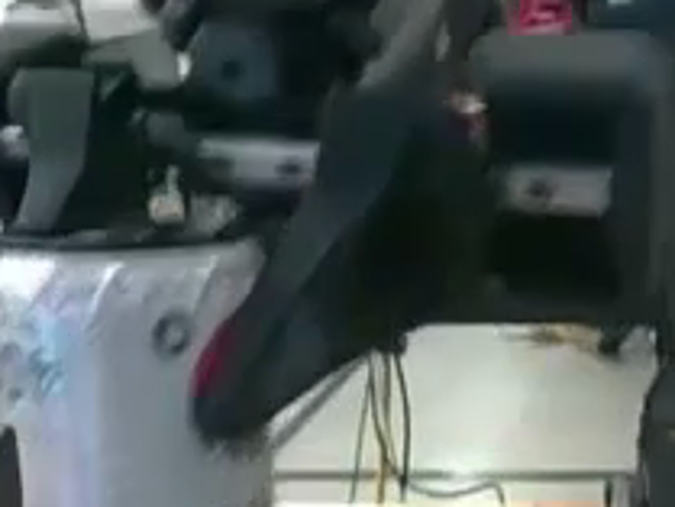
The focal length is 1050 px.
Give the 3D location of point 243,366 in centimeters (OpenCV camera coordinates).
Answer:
(-1.8, 2.2, 19.9)

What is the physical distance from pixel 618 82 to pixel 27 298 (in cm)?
12.8

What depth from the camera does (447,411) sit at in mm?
3421

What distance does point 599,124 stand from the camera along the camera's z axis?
0.743 ft

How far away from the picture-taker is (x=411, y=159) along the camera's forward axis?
0.713 feet

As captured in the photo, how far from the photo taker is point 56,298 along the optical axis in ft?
0.65

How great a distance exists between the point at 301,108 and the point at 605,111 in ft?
0.23

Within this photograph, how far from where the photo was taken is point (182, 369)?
0.20 metres

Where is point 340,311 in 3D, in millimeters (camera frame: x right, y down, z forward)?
(0, 12, 218)

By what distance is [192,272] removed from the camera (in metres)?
0.20

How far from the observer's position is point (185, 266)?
20.1cm

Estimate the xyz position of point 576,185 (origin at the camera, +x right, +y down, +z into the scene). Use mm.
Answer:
(51, -14, 232)

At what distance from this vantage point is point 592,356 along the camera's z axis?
12.423 ft

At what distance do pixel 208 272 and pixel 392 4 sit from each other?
0.09m

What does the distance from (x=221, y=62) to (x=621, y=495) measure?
0.66 metres

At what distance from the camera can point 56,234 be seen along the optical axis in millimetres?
236
